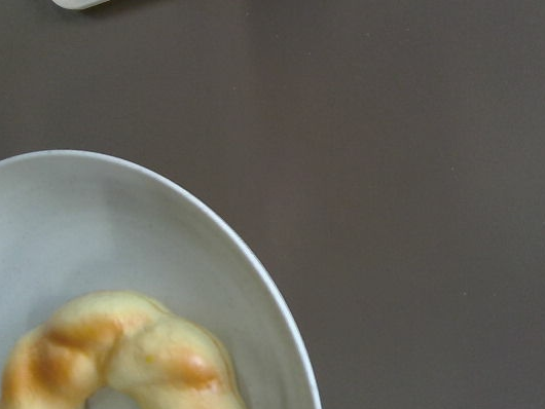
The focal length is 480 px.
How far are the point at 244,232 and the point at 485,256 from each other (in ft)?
0.56

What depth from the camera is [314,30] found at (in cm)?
33.3

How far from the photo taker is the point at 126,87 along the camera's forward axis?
389 mm

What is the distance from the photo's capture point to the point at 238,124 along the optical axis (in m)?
0.36

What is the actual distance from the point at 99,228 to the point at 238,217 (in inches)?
7.23

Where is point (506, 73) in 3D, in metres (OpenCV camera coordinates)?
(0.147, -0.083, 0.295)

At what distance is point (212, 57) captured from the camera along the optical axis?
361 mm

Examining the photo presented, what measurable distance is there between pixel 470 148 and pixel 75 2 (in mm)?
335

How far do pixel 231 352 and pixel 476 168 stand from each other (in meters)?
0.21

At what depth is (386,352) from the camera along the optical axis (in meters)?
0.34

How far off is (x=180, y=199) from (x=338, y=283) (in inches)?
7.58

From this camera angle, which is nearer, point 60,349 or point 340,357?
point 60,349

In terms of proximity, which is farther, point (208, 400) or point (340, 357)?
point (340, 357)

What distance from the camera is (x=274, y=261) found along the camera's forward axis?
0.36 metres

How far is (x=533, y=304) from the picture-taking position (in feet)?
0.99

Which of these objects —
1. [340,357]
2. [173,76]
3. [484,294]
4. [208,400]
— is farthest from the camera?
[173,76]

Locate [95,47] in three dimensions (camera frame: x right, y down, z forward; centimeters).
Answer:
(-14.9, -13.2, 39.7)

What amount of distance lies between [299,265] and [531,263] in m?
0.15

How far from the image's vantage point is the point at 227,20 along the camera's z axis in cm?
35.4

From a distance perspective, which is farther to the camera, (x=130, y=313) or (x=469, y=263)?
(x=469, y=263)

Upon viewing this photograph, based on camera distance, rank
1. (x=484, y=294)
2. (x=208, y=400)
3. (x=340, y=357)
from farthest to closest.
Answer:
(x=340, y=357) → (x=484, y=294) → (x=208, y=400)

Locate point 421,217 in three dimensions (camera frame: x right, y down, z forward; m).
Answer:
(0.100, 0.009, 0.321)

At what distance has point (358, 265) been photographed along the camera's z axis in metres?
0.34
